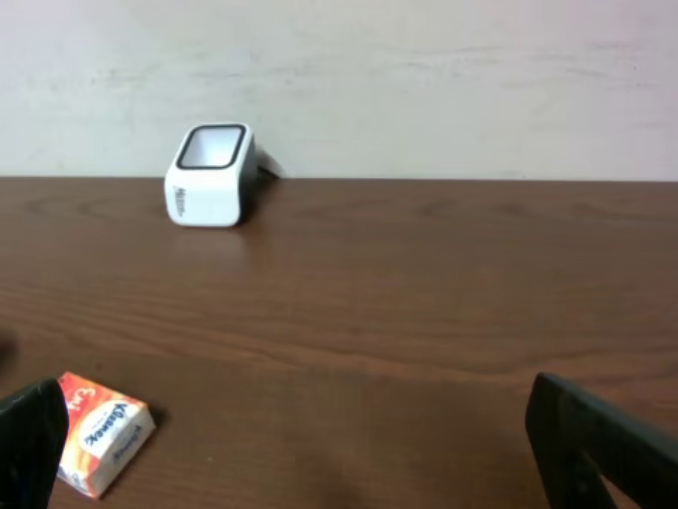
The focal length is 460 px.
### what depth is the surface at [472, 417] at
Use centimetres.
29.3 cm

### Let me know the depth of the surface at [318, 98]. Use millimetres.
561 mm

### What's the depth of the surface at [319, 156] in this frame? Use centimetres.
60.2 cm

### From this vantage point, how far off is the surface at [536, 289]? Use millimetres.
400 mm

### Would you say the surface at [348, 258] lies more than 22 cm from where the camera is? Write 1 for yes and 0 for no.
1

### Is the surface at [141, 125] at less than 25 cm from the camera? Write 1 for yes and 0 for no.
0

